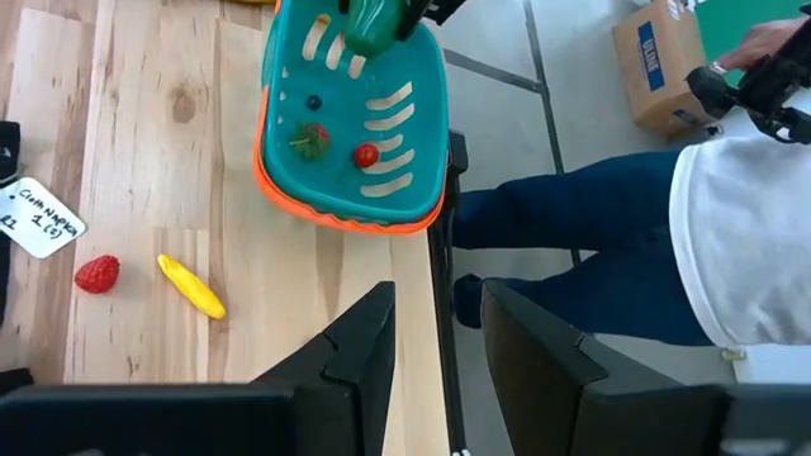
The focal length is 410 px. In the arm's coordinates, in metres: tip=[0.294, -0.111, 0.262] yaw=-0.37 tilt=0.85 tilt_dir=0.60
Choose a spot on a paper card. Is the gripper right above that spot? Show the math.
Paper card: pixel (38, 209)
Spot straight below the gripper: (235, 345)
Gap right in the image ≈ -0.144 m
Gap up in the image ≈ 0.086 m
Image right, in the arm's axes = (cos(yaw), sin(yaw)) = (cos(-0.37), sin(-0.37)) = (0.932, -0.362)
Image up, in the arm's axes = (-sin(yaw), cos(yaw)) = (0.362, 0.932)
Move = gap right · image right + gap up · image up = -0.144 · (0.932, -0.362) + 0.086 · (0.362, 0.932) = (-0.103, 0.132) m
Target = tip + move = (0.294, -0.111) + (-0.103, 0.132) = (0.191, 0.021) m
Length of the move = √((-0.103)² + 0.132²) = 0.167 m
Lined up (within 0.02 m)? 0.167 ≥ 0.02, so no
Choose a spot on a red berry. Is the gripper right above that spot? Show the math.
Red berry: pixel (96, 271)
Spot straight below the gripper: (235, 345)
Gap right in the image ≈ -0.102 m
Gap up in the image ≈ 0.045 m
Image right, in the arm's axes = (cos(yaw), sin(yaw)) = (cos(-0.37), sin(-0.37)) = (0.932, -0.362)
Image up, in the arm's axes = (-sin(yaw), cos(yaw)) = (0.362, 0.932)
Move = gap right · image right + gap up · image up = -0.102 · (0.932, -0.362) + 0.045 · (0.362, 0.932) = (-0.079, 0.079) m
Target = tip + move = (0.294, -0.111) + (-0.079, 0.079) = (0.215, -0.032) m
Length of the move = √((-0.079)² + 0.079²) = 0.112 m
Lined up (within 0.02 m)? 0.112 ≥ 0.02, so no
